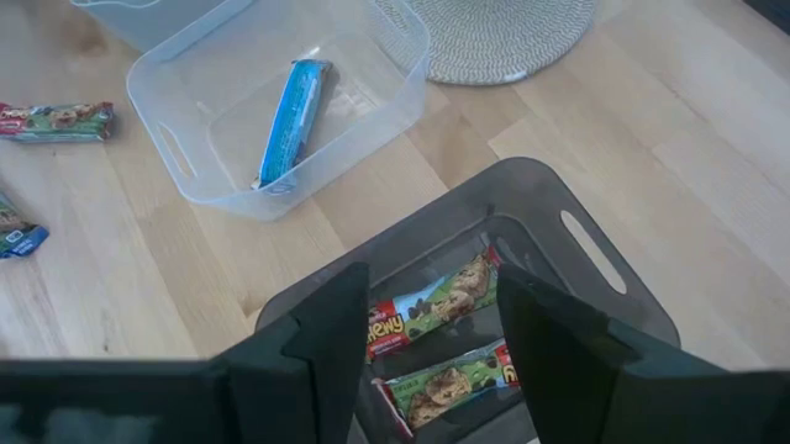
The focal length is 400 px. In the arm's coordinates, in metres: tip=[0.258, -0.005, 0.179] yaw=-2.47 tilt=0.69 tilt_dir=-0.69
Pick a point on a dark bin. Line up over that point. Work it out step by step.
Dark bin: at (463, 302)
Going straight down, the gripper lands at: (450, 326)
Offset right in the picture ≈ 0.010 m
Offset up in the picture ≈ 0.015 m
Picture right, in the arm's axes = (cos(yaw), sin(yaw)) = (cos(-2.47), sin(-2.47)) = (-0.783, -0.622)
Picture up, in the arm's axes = (-sin(yaw), cos(yaw)) = (0.622, -0.783)
Move = offset right × picture right + offset up × picture up = 0.010 × (-0.783, -0.622) + 0.015 × (0.622, -0.783) = (0.001, -0.018) m
Target = tip + move = (0.258, -0.005) + (0.001, -0.018) = (0.259, -0.023) m
Distance to move = √(0.001² + (-0.018)²) = 0.018 m
Lined up before the move (within 0.02 m)? 0.018 < 0.02, so yes
